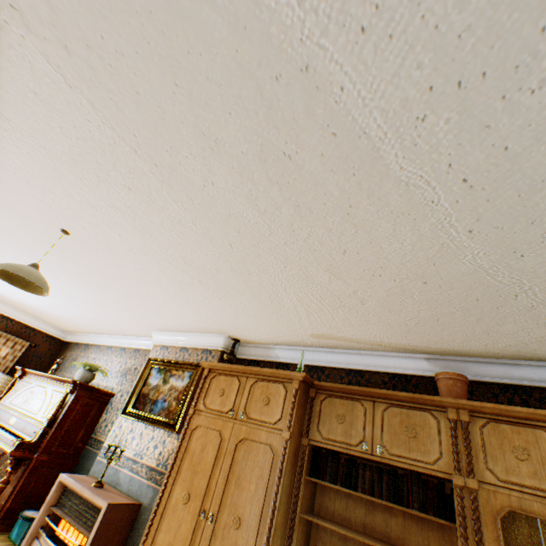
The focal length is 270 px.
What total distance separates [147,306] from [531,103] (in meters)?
4.55

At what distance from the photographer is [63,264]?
3.70 metres

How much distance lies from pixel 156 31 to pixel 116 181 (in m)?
1.17

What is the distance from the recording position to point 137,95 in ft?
4.88

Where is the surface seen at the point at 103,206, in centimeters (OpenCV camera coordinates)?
(-149, -58, 240)

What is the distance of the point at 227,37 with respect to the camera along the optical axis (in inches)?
46.2

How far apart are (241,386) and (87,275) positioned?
2.64 m

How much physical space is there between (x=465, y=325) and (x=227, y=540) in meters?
2.84

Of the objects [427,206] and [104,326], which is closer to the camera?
[427,206]

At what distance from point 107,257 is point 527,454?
4293 mm

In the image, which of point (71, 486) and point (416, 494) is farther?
point (71, 486)

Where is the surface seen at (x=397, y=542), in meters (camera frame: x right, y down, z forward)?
(1.06, 2.28, 2.31)

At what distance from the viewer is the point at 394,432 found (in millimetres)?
2479

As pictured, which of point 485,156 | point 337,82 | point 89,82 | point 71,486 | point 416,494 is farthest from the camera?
point 71,486

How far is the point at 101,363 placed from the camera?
6344mm

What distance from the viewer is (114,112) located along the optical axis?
5.26 feet

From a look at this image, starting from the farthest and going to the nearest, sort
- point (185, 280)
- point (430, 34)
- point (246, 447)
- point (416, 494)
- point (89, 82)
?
point (185, 280), point (246, 447), point (416, 494), point (89, 82), point (430, 34)

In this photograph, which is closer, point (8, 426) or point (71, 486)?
point (71, 486)

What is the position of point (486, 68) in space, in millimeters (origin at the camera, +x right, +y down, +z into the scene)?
(822, -786, 1050)

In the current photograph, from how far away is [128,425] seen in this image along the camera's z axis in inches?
174

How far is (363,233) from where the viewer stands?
1.90m

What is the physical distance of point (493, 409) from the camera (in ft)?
7.29

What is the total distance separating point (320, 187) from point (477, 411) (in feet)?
7.53
